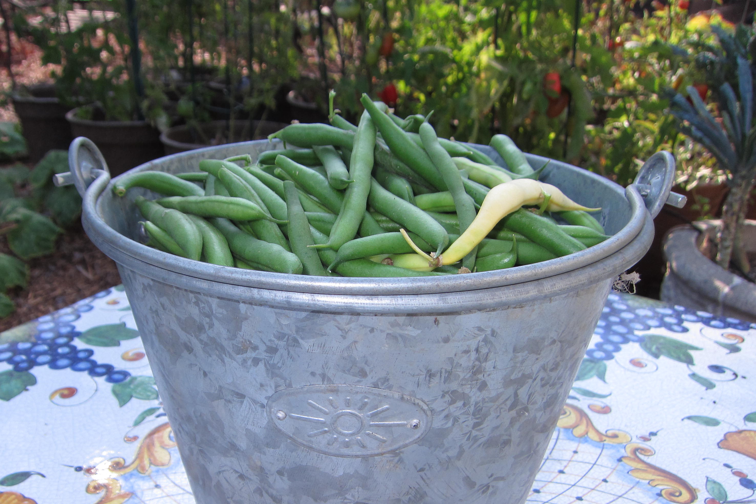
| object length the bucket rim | 26.1 centimeters |
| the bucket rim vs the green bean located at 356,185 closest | the bucket rim |
